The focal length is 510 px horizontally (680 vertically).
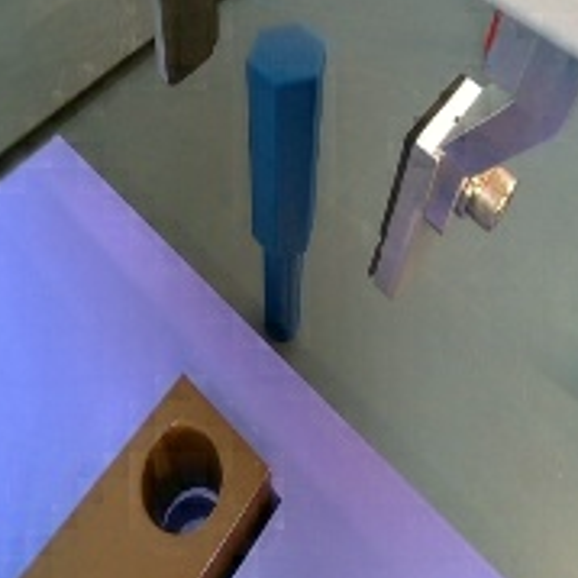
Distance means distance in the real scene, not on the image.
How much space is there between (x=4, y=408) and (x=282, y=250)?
92 millimetres

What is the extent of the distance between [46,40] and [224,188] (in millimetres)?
119

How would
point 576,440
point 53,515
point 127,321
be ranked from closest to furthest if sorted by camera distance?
point 53,515
point 127,321
point 576,440

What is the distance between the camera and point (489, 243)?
24.0 centimetres

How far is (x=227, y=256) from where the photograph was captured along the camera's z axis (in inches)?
9.13

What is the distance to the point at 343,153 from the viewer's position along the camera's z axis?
26.6cm

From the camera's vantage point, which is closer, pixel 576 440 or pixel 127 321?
pixel 127 321

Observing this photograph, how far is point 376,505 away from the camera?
0.128 meters

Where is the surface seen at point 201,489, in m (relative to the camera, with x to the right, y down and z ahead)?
(-0.025, 0.043, 0.146)

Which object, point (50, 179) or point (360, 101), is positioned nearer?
point (50, 179)

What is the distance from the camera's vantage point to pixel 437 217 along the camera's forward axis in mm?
113

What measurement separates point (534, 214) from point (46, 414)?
223 mm

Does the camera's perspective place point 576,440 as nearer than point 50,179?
No

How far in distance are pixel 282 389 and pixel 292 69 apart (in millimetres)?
65

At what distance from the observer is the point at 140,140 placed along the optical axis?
10.51 inches

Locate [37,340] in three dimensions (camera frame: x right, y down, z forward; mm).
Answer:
(-75, 12, 145)

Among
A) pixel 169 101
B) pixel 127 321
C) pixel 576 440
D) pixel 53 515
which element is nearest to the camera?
pixel 53 515

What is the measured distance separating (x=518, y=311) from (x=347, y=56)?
154mm

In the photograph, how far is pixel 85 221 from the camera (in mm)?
166

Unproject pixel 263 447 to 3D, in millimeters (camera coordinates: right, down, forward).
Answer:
(-7, 31, 133)

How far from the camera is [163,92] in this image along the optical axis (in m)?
0.287

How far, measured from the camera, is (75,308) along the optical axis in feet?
0.493

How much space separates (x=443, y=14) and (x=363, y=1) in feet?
0.172
